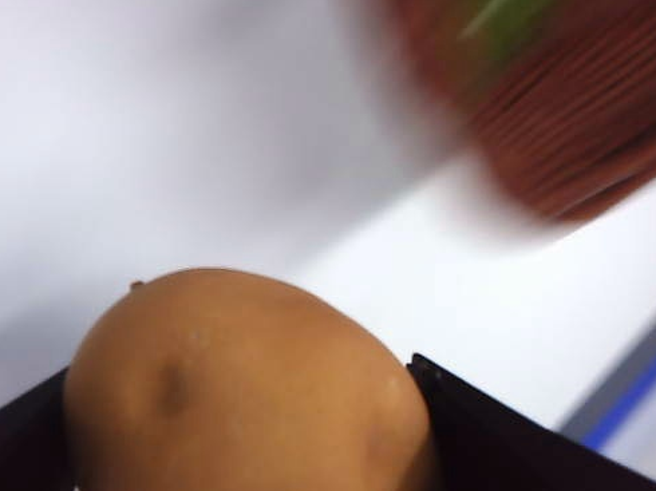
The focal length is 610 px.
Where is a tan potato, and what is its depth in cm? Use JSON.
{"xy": [249, 432], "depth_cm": 8.7}
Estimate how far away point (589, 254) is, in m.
0.360
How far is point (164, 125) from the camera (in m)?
0.311
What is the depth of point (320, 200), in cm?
32.0
